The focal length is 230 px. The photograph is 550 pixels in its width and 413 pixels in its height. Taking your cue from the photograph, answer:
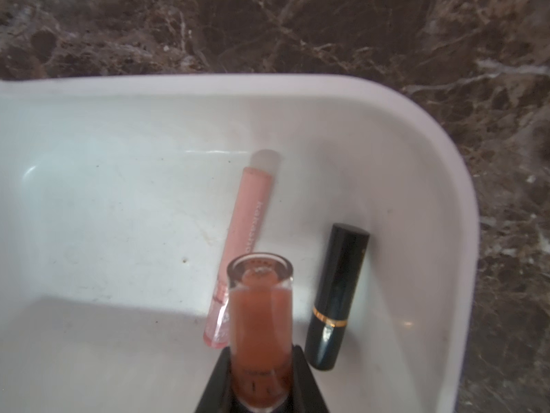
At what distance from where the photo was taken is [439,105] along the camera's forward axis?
13.3 centimetres

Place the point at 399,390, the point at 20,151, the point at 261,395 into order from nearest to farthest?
the point at 261,395
the point at 399,390
the point at 20,151

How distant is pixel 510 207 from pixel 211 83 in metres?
0.172

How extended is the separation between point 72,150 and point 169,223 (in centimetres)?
7.3

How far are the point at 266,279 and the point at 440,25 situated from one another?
5.93 inches

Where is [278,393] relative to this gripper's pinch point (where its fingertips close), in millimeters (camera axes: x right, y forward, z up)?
(7, -20, -5)

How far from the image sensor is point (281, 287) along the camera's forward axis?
3.02 inches

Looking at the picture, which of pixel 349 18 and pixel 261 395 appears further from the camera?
pixel 349 18

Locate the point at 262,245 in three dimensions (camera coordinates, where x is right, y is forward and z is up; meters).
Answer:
(-0.008, 0.143, -0.023)

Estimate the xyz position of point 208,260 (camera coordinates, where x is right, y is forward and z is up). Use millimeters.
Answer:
(-43, 145, -32)

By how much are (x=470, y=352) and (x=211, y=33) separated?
0.786 feet

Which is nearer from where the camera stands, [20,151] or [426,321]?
[426,321]

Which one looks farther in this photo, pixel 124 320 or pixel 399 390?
pixel 124 320

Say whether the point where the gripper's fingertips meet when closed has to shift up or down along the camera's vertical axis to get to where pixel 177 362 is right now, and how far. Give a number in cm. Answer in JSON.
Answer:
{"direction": "down", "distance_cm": 4.8}

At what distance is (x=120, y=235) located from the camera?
0.144m

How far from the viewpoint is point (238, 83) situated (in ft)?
0.228

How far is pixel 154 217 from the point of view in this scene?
141 millimetres

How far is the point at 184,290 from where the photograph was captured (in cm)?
14.9

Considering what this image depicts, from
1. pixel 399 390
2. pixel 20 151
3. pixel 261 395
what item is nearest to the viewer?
pixel 261 395

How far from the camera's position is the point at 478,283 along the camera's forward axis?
0.148 meters

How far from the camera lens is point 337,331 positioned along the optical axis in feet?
0.432

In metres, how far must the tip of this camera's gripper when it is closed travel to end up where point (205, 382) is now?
0.084

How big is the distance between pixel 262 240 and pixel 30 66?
0.175 meters

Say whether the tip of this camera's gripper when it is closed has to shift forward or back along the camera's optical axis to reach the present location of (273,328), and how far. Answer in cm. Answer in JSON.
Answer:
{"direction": "back", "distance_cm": 2.0}

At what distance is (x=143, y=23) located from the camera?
0.421 feet

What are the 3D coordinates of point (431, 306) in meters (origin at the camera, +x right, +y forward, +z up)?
(0.057, 0.089, -0.034)

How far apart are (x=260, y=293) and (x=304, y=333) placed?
0.095 meters
